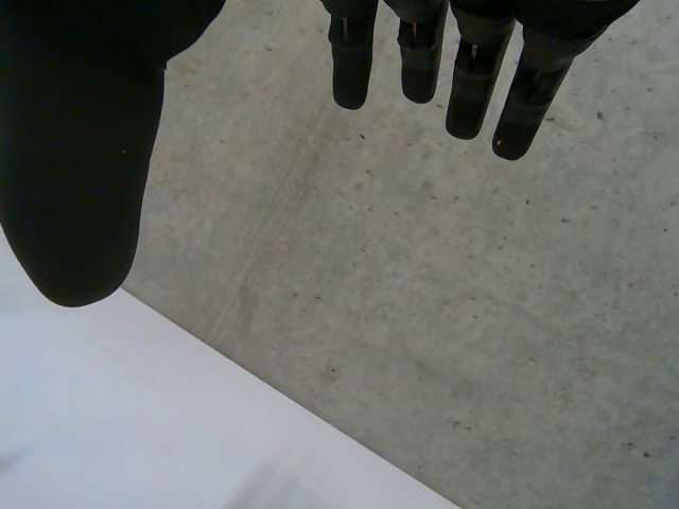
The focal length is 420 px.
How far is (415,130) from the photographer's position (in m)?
0.64

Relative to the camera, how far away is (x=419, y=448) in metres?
0.64

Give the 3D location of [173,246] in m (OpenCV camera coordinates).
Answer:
(-0.284, -0.008, 0.731)

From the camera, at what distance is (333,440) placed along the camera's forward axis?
24.73 inches

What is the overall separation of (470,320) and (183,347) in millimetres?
449

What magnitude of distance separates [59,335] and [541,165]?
2.298ft

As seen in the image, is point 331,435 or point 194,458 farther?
point 331,435

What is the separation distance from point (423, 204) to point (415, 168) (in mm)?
57

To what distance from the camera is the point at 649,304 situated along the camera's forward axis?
1.853ft

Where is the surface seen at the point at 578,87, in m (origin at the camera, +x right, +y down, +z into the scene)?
(0.342, -0.230, 0.583)

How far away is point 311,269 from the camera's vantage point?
674 mm

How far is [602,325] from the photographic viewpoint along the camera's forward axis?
0.58 meters

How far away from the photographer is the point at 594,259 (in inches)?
22.86

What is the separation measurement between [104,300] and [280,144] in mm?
388

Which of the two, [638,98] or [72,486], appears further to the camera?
[638,98]

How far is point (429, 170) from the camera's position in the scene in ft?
2.07

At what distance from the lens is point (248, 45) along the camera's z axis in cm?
69.6

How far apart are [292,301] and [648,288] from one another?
0.51 metres

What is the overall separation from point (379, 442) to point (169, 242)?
48.5 cm

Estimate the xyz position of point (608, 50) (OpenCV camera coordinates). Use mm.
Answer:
(378, -278, 574)
